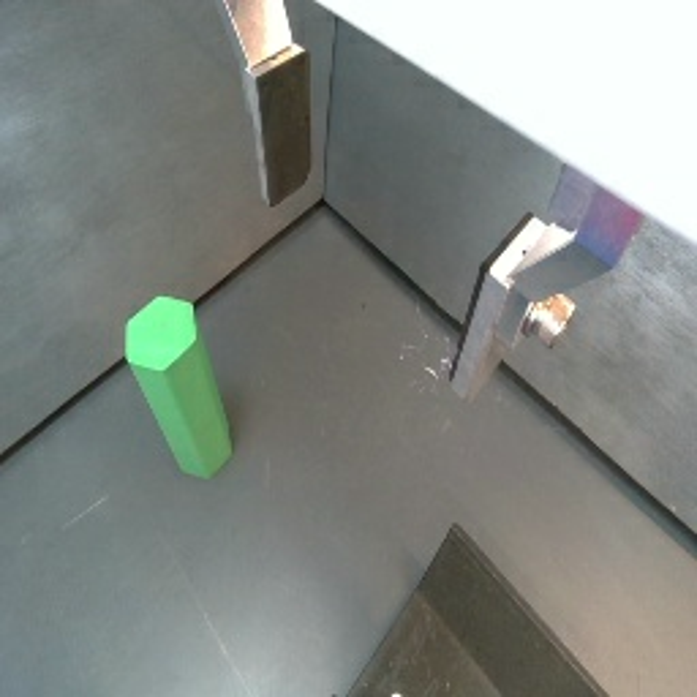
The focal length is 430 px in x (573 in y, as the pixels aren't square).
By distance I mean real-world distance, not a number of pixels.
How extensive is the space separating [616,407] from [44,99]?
0.439 metres

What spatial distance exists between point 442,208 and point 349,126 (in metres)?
0.115

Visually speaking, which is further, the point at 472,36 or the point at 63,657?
the point at 63,657

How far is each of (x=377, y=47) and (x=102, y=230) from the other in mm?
269

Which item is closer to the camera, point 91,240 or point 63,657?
point 63,657

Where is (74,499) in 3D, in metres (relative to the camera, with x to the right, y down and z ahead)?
(-0.184, 0.077, 0.293)

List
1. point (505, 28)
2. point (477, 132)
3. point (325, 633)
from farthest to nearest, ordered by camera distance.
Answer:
point (477, 132), point (325, 633), point (505, 28)

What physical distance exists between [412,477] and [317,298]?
14.7 centimetres

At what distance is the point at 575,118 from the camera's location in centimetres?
6.7

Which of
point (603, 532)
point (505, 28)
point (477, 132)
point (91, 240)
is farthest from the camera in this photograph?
point (477, 132)

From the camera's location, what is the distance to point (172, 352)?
0.225m

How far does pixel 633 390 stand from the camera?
29.0 cm

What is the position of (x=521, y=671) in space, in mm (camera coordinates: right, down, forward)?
(98, 129, 228)

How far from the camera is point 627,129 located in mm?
63

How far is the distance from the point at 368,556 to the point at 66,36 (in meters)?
0.353

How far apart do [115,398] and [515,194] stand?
0.336 m

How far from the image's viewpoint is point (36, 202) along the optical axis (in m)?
0.305

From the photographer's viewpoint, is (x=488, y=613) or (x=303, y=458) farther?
(x=303, y=458)

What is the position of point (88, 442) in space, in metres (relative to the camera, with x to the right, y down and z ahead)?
(-0.186, 0.051, 0.313)

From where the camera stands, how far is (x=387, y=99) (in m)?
0.389

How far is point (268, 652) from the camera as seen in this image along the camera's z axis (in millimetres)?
250

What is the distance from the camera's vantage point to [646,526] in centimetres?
28.5

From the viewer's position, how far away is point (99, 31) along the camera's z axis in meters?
0.322
